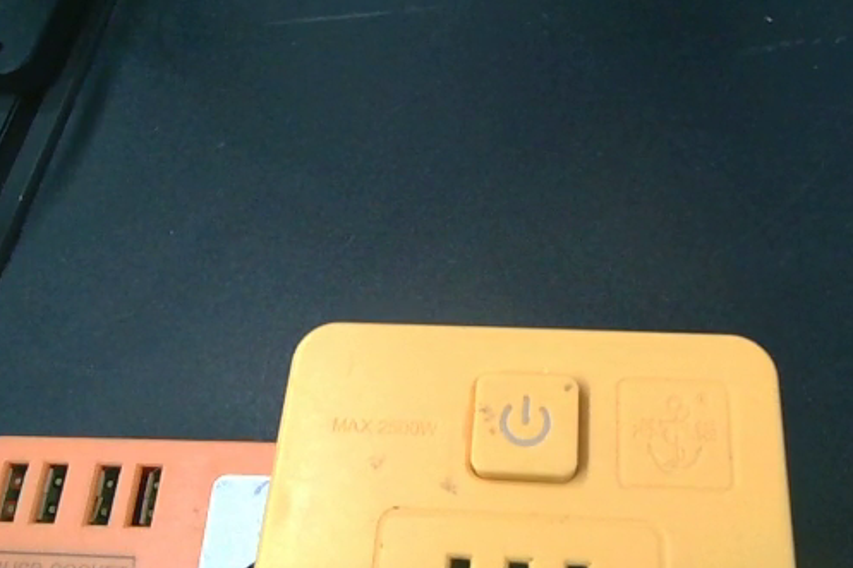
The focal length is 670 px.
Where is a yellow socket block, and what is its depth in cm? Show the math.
Location: (527, 546)
Endpoints: (261, 544), (792, 544)
Span in the image = 792 - 261 = 531 px
True span: about 5.8 cm
Distance from the camera = focal length * true span / span in the image = 670 * 5.8 / 531 = 7.3 cm
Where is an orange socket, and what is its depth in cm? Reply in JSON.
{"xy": [78, 532], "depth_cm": 13.7}
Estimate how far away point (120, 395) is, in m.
0.185
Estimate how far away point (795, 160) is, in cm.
19.0
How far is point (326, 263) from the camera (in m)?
0.193
